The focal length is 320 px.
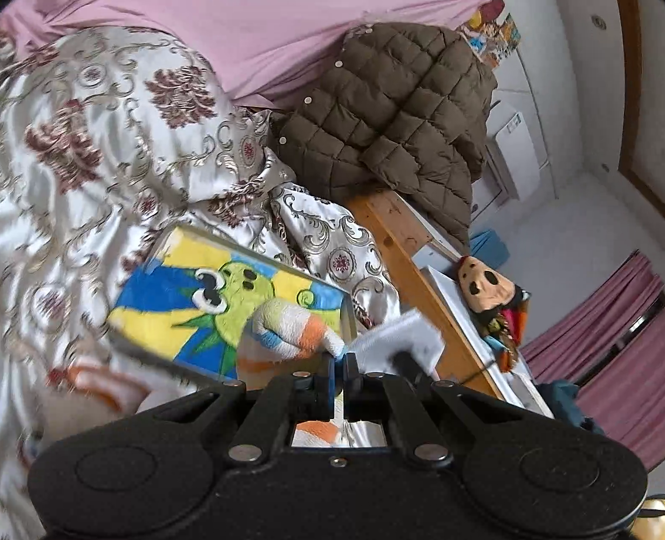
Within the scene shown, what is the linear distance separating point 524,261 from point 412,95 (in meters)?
2.48

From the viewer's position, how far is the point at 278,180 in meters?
0.71

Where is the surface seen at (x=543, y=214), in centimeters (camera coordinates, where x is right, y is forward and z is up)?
(204.0, 256.7, 57.0)

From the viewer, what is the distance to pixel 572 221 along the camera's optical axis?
2.38 metres

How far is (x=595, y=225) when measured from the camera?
224.1 cm

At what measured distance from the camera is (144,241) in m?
0.45

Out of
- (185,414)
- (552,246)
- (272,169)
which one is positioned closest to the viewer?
(185,414)

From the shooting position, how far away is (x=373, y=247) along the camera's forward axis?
2.375ft

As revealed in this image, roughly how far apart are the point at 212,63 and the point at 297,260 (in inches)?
26.50

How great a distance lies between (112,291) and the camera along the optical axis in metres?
0.36

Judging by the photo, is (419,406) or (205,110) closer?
(419,406)

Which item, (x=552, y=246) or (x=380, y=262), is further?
(x=552, y=246)

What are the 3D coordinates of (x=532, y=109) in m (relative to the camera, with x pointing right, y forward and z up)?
(1.241, 1.519, 1.029)

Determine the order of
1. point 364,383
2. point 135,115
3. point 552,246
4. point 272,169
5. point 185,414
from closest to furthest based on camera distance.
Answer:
point 185,414, point 364,383, point 135,115, point 272,169, point 552,246

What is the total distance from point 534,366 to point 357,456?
2885 millimetres

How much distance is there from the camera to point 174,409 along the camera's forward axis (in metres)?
0.07

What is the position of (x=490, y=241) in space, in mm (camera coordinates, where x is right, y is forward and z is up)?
(1238, 2283, 237)

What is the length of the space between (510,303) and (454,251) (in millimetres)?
254

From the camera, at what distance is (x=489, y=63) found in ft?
3.85

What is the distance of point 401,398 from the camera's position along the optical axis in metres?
0.09

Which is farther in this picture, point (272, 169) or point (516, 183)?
point (516, 183)

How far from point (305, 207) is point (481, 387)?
56.2 centimetres

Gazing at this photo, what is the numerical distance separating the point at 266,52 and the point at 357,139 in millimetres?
450
